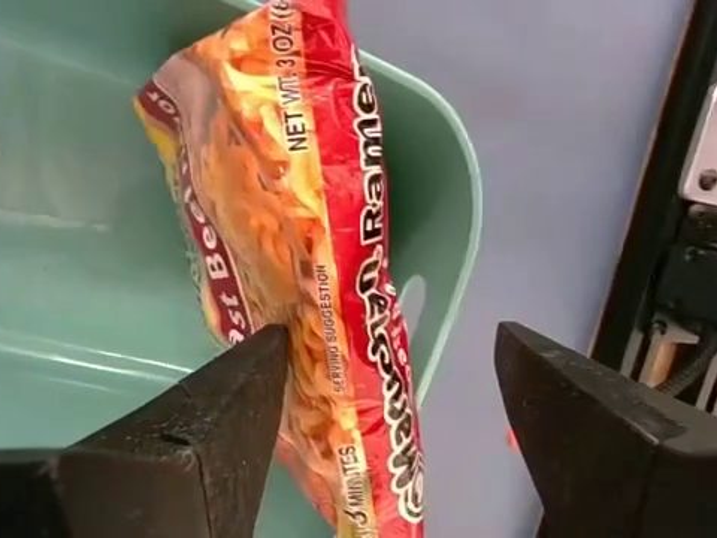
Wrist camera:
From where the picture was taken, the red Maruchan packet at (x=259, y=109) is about 9 centimetres away.
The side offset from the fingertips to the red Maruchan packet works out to 3 centimetres left.
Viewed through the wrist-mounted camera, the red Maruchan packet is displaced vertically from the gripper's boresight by 5 centimetres up.
